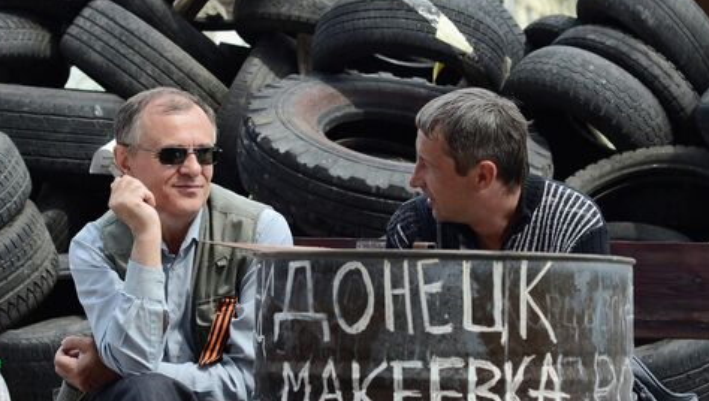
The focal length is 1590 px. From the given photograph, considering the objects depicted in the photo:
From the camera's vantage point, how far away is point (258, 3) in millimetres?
8687

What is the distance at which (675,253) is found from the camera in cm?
498

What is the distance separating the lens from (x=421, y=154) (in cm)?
365

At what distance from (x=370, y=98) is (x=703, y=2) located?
2.72 m

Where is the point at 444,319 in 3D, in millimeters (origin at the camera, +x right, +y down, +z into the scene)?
(168, 221, 2970)

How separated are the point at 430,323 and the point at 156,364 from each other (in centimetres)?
100

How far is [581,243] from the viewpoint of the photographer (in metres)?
3.74

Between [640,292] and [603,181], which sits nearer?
[640,292]

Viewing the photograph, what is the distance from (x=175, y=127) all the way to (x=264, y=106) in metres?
3.73

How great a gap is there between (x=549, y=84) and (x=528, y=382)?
4705 millimetres

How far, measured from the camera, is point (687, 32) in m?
7.79

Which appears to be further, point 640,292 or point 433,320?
point 640,292

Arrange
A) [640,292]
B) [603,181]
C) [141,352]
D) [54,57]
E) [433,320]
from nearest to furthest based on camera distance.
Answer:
[433,320] → [141,352] → [640,292] → [603,181] → [54,57]

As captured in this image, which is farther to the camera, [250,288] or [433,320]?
[250,288]

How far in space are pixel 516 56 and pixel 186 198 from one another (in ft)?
15.3

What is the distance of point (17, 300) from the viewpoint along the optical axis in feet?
23.7

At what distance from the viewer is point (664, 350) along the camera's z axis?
684cm

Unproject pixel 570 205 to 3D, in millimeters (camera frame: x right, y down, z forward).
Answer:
(514, 12, 3797)

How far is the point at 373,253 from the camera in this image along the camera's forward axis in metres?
3.00

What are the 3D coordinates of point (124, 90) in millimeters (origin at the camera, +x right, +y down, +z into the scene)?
(-1220, -584, 8436)

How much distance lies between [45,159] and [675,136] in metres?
3.21

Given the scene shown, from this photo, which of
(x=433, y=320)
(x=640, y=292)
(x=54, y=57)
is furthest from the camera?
(x=54, y=57)

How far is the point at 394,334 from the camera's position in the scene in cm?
298
